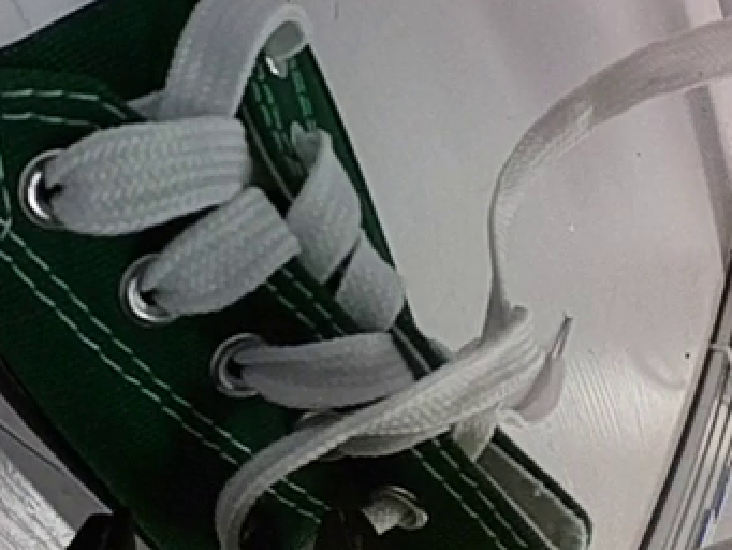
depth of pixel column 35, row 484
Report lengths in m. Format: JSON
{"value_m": 0.119}
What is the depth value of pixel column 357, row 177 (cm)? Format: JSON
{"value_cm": 14.2}
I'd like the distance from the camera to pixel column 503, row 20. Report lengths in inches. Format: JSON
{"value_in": 9.7}
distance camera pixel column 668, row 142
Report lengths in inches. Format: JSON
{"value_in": 15.5}
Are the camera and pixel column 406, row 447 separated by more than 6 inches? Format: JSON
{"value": false}
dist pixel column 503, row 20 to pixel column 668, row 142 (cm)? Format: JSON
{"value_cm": 19.4}
